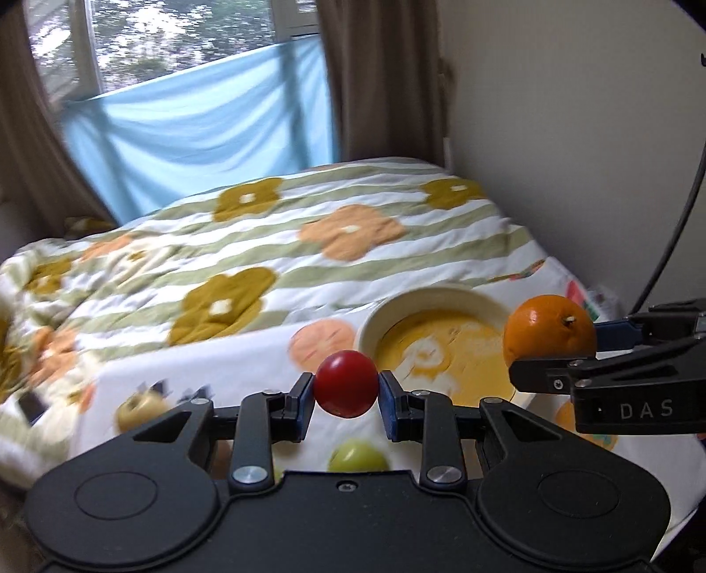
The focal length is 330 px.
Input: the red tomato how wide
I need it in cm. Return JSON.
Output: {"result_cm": 2.7}
